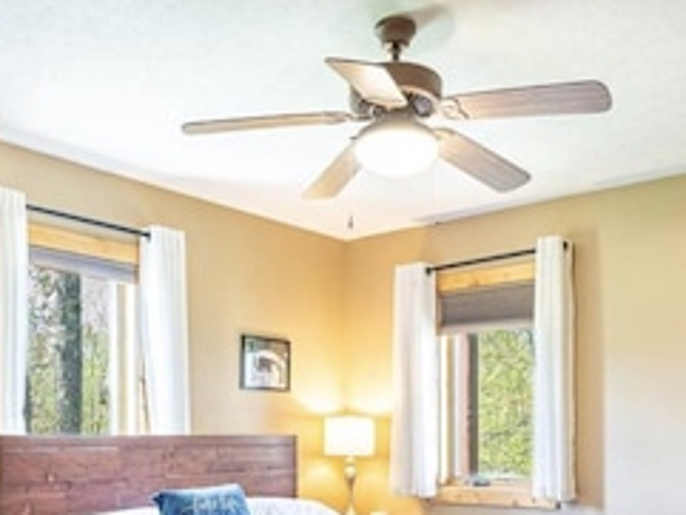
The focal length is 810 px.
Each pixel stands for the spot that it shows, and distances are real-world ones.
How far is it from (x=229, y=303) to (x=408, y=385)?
121 cm

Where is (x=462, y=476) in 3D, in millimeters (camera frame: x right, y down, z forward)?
(751, 1382, 4888)

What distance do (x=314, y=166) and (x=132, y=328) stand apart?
50.8 inches

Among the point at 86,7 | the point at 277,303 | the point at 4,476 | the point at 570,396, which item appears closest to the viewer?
the point at 86,7

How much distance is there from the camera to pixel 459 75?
10.3ft

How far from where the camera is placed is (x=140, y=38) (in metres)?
2.86

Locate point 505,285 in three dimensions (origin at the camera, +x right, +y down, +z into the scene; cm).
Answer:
(97, 19, 481)

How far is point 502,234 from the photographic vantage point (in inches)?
192

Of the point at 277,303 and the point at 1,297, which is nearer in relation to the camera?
the point at 1,297

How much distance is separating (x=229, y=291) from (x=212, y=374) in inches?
20.2

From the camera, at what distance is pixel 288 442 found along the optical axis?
16.0 ft

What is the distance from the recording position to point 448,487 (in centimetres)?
485

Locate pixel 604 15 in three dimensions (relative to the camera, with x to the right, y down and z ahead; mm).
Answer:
(830, -741, 2688)

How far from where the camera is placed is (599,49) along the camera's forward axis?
2.92 m

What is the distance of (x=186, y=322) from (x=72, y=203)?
0.85 metres

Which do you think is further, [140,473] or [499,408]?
[499,408]

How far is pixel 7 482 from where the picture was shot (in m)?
3.38

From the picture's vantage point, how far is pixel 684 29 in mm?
2767

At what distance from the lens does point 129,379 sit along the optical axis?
424 cm

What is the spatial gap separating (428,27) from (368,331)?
297cm

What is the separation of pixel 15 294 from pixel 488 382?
9.06 ft

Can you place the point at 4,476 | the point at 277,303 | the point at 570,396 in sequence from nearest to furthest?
the point at 4,476, the point at 570,396, the point at 277,303
